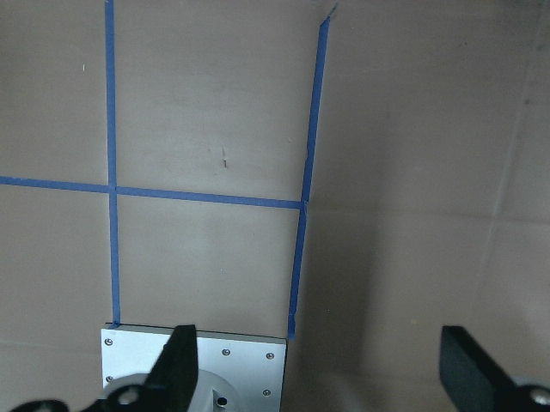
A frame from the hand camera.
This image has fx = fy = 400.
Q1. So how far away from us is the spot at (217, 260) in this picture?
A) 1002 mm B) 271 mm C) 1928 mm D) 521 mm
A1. D

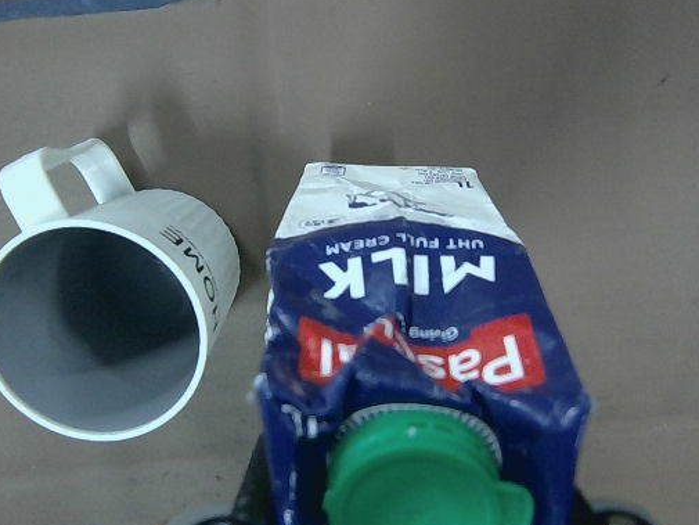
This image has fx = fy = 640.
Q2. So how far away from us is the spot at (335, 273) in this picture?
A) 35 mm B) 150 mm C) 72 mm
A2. B

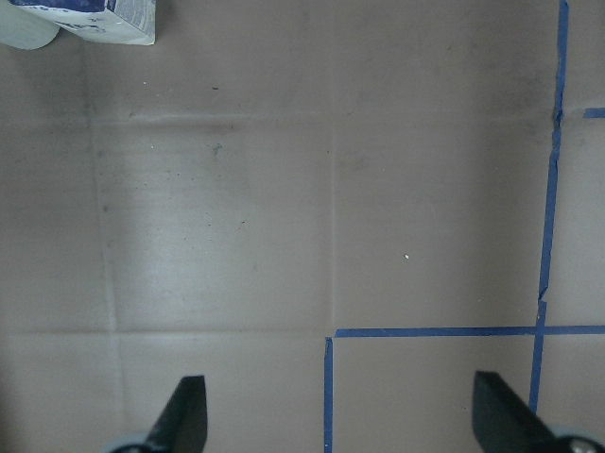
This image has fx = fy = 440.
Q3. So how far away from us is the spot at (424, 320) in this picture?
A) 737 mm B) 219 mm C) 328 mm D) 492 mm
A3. D

